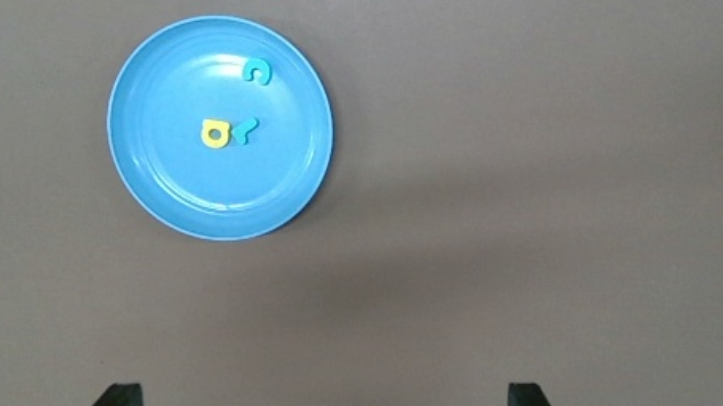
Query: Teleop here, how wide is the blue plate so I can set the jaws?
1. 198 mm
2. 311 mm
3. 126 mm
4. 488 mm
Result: 1.
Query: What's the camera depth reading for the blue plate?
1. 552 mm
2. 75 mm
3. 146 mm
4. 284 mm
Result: 1.
